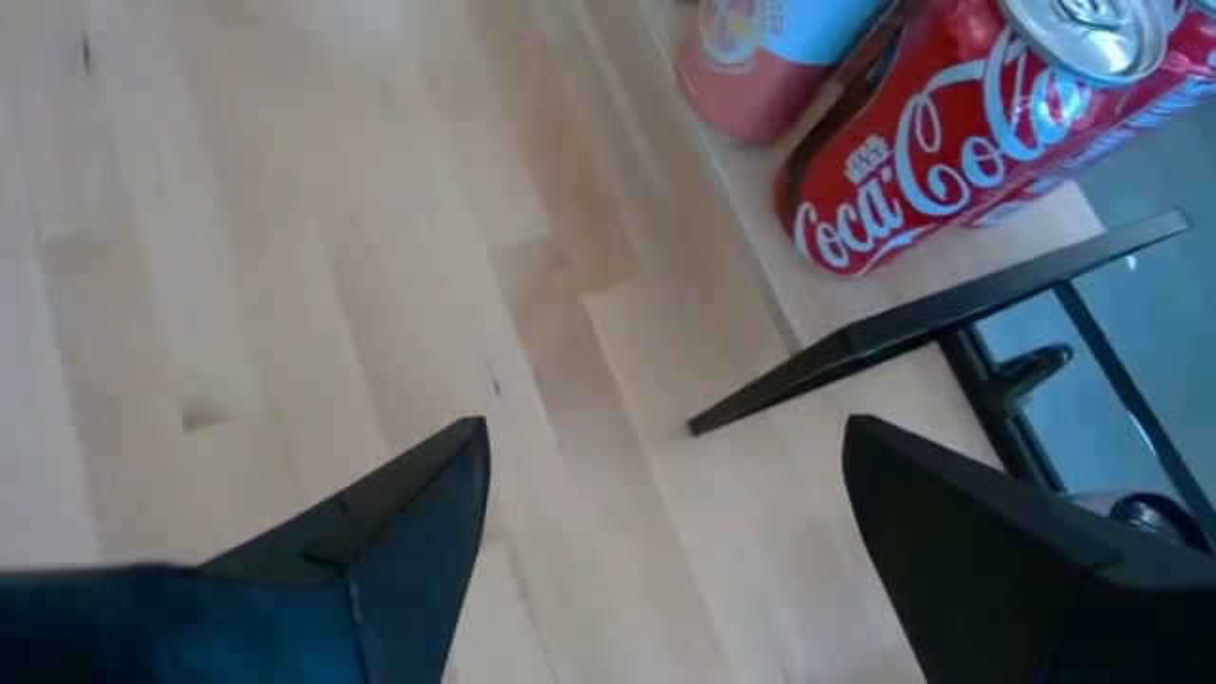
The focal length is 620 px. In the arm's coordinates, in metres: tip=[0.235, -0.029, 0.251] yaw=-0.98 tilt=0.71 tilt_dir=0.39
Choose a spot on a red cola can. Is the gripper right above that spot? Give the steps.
Red cola can: at (998, 76)
Going straight down, the gripper lands at: (543, 521)
Error right in the picture ≈ 0.100 m
Error up in the picture ≈ 0.105 m
Picture right, in the arm's axes = (cos(yaw), sin(yaw)) = (cos(-0.98), sin(-0.98)) = (0.557, -0.830)
Picture up, in the arm's axes = (-sin(yaw), cos(yaw)) = (0.830, 0.557)
Move = error right × picture right + error up × picture up = 0.100 × (0.557, -0.830) + 0.105 × (0.830, 0.557) = (0.143, -0.025) m
Goal = tip + move = (0.235, -0.029) + (0.143, -0.025) = (0.378, -0.054) m
Distance to move = √(0.143² + (-0.025)²) = 0.145 m
Lined up (within 0.02 m)? 0.145 ≥ 0.02, so no
